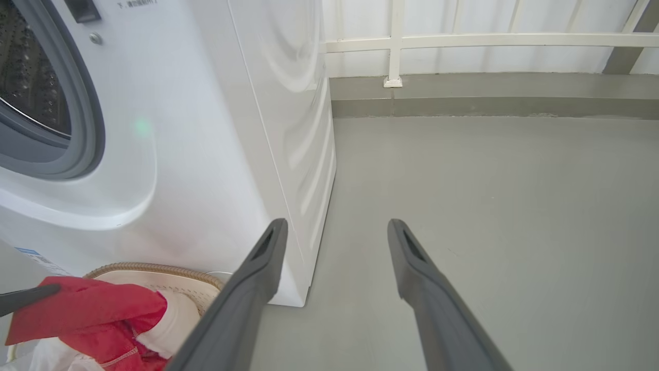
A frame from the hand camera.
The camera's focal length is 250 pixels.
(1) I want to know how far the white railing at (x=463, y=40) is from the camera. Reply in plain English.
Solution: The depth of the white railing at (x=463, y=40) is 80.5 cm.
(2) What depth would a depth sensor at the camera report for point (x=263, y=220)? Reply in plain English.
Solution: The estimated depth of point (x=263, y=220) from the camera is 26.1 cm.
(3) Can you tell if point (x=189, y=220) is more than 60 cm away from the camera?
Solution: no
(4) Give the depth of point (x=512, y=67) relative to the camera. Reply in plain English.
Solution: The range from the camera to point (x=512, y=67) is 91.3 cm.
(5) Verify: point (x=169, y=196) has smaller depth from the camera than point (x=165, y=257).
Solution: yes
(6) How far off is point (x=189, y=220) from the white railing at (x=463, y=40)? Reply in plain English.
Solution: The distance of the white railing at (x=463, y=40) from point (x=189, y=220) is about 94.1 cm.
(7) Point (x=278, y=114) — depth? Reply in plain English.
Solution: The camera's distance to point (x=278, y=114) comes out to 27.1 cm.
